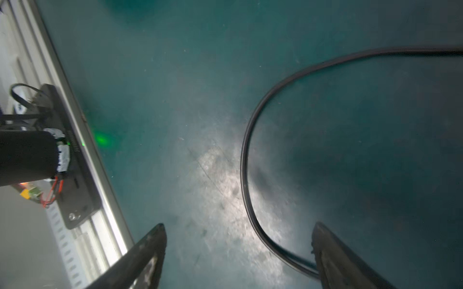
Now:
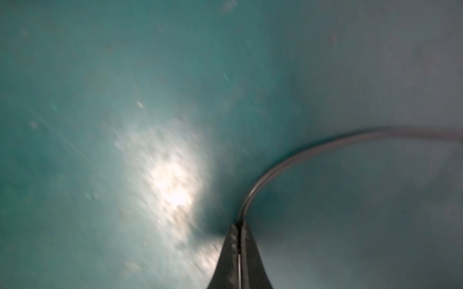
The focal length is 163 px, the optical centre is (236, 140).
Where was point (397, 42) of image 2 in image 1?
out of view
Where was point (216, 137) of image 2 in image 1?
[223, 64]
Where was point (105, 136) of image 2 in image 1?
[175, 74]
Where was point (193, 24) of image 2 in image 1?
[211, 11]
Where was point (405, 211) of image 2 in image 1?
[355, 93]
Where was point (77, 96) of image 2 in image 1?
[165, 58]
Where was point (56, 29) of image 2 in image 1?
[160, 32]
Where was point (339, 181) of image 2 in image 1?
[299, 78]
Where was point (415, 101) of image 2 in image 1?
[349, 13]
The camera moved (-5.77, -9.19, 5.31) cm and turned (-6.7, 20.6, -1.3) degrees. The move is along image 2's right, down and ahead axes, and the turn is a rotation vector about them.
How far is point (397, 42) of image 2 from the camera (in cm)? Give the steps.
In image 1: out of view, so can't triangulate
Depth by eye ≈ 8.9 cm
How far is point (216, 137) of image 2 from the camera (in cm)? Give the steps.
In image 1: (223, 64)
Lens distortion: small, but non-square pixels can throw off triangulation
Depth by eye ≈ 9.2 cm
